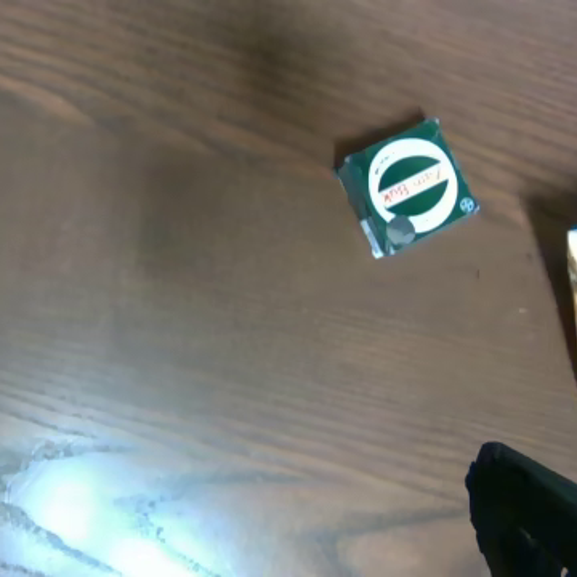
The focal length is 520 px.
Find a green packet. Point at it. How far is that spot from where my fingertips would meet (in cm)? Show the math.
Where the fingertips would meet: pixel (210, 474), depth ≈ 9.5 cm
Green packet: pixel (401, 178), depth ≈ 30.6 cm
Ahead = object depth - fingertip depth = 30.6 - 9.5 = 21.1 cm
Right of the fingertips ≈ 11.0 cm
Down from the fingertips ≈ -9.9 cm
Distance = √(ahead² + right² + down²) = √(21.1² + 11.0² + (-9.9)²) = 25.8 cm
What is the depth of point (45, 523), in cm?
29.5
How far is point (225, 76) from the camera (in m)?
0.322
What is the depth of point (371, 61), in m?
0.334
